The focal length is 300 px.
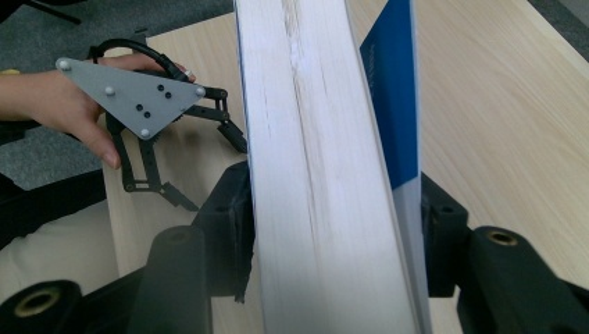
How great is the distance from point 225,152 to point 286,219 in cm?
28.7

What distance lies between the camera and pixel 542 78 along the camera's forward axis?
36.6 centimetres

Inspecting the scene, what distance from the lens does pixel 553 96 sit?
35.6 cm

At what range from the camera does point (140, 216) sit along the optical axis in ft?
1.051

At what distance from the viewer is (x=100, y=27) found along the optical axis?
1322 millimetres

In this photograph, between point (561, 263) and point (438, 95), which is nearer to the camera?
point (561, 263)

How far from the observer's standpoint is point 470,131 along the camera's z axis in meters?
0.343

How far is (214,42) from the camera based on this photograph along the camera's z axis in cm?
40.4

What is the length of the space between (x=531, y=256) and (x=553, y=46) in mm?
461

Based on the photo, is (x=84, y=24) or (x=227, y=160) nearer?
(x=227, y=160)

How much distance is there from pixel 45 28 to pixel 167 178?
59.56 inches

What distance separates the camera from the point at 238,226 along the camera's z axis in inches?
2.97

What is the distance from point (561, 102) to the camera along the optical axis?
0.353 m

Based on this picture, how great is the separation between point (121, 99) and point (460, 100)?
0.353 metres

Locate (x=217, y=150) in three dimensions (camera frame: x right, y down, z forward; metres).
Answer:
(-0.088, -0.018, 0.348)

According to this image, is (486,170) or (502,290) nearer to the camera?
(502,290)

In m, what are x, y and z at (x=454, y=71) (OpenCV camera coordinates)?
(0.200, -0.118, 0.374)

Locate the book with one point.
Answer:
[327, 167]
